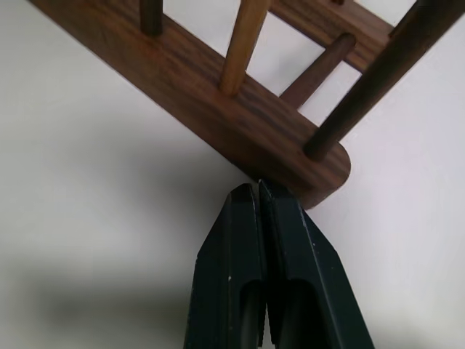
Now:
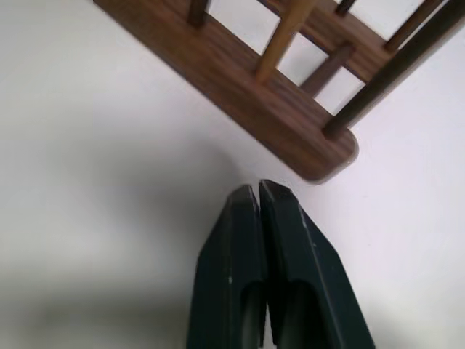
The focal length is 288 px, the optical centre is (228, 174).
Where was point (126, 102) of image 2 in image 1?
[93, 120]
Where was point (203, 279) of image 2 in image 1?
on the gripper
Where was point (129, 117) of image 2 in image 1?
[97, 136]
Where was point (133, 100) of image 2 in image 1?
[101, 116]
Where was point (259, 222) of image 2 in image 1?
on the gripper
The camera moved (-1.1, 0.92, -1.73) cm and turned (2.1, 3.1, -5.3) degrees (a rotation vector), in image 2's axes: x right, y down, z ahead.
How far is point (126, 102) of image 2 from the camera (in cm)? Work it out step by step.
Same point in image 1: (93, 120)
Lens distortion: small
Without the rotation = (93, 120) rotated by (-2.1, -3.1, 5.3) degrees = (80, 116)
Shift in x = 80 - 126 = -46 px
Pixels from centre = 80 - 228 = -148 px
Depth = (focal length * move right - pixels from centre * move ahead) / shift = (288 * (-1.1) - (-148) * (-1.73)) / (-46) = (-316.8 - 256.04) / (-46) = -572.84 / (-46) = 12.5 cm
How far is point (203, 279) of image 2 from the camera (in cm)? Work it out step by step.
Same point in image 1: it moves with the camera, so can't triangulate
Depth by eye ~ 6.1 cm
